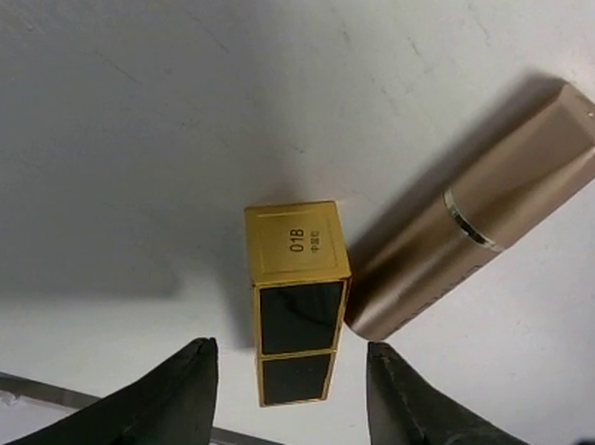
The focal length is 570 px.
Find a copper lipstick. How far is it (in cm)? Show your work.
Pixel: (479, 213)
Opposite edges: (448, 185), (502, 250)
Apparent size = √((502 − 448)² + (250 − 185)²) = 85 px
Real size ≈ 1.9 cm
Depth = focal length × real size / apparent size = 570 × 1.9 / 85 = 12.7 cm
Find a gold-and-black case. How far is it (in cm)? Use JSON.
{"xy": [295, 306], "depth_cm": 13.2}
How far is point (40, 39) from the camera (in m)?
0.09
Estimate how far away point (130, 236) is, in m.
0.14
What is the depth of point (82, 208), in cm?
12.6
